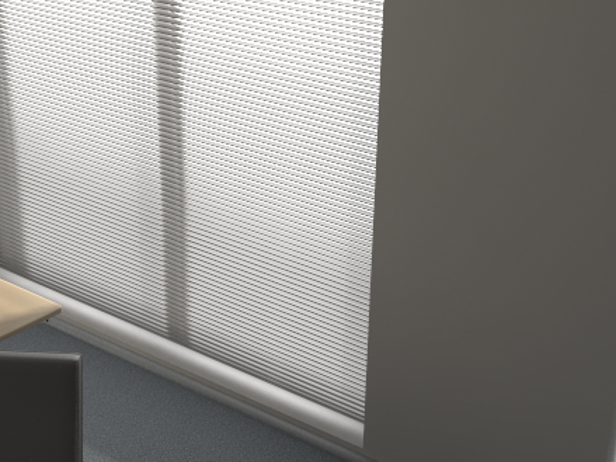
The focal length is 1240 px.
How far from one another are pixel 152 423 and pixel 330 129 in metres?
1.23

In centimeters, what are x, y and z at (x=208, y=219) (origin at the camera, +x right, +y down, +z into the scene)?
(-34, -4, 424)

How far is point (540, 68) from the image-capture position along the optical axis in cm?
322

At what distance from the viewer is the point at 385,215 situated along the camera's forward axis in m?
3.68

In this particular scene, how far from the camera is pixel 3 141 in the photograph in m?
4.81

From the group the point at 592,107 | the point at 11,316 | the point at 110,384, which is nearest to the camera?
the point at 592,107

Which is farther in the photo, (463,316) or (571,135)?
(463,316)

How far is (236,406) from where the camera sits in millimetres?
4336

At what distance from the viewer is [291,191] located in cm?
396

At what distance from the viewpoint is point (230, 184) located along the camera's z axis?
412 centimetres

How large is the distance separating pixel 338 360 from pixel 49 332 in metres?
1.34

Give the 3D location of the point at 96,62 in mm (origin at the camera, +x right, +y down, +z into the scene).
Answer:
(-737, -586, 4325)

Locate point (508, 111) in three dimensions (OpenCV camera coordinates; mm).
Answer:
(517, -307, 3321)

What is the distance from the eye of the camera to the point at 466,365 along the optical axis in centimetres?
368

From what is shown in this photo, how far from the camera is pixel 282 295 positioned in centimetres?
414

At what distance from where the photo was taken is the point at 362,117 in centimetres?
370

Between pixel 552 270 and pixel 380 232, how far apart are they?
548mm

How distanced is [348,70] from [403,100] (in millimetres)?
256

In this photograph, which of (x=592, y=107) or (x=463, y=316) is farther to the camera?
(x=463, y=316)

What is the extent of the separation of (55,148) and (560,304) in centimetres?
209

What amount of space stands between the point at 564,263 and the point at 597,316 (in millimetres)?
164

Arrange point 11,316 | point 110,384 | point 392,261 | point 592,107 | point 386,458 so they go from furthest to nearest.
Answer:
point 110,384 > point 386,458 > point 392,261 > point 11,316 > point 592,107

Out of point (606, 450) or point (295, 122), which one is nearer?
point (606, 450)
